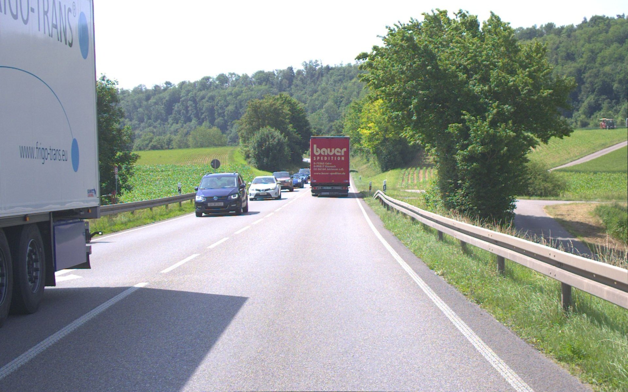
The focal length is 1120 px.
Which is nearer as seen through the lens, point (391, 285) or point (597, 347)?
point (597, 347)

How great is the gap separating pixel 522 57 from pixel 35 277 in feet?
120

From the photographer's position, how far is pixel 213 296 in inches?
551

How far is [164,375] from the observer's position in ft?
27.9

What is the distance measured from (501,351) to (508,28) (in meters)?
37.7

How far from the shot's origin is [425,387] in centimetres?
807

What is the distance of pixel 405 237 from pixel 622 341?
17.9m

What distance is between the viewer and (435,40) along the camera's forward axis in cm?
4534

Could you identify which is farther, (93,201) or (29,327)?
(93,201)

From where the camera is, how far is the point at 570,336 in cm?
1042

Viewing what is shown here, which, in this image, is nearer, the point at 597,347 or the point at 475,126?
the point at 597,347

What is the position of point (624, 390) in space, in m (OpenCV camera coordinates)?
(2.20, 1.39, 7.90)

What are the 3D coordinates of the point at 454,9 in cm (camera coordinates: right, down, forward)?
(703, -894, 5519)

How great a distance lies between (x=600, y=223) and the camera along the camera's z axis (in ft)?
210

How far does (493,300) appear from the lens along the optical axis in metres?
13.6

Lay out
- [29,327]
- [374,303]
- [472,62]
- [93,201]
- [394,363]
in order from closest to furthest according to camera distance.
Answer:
[394,363], [29,327], [374,303], [93,201], [472,62]

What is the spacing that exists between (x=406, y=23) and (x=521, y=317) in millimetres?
37902

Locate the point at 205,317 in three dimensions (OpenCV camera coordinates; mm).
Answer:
(-1137, 1331, 11961)

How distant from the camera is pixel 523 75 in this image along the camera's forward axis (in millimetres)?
44972

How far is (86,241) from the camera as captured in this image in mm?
14343

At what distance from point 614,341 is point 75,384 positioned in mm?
4432

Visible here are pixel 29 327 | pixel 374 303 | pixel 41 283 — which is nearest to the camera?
pixel 29 327

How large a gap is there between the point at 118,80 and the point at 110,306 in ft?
14.6
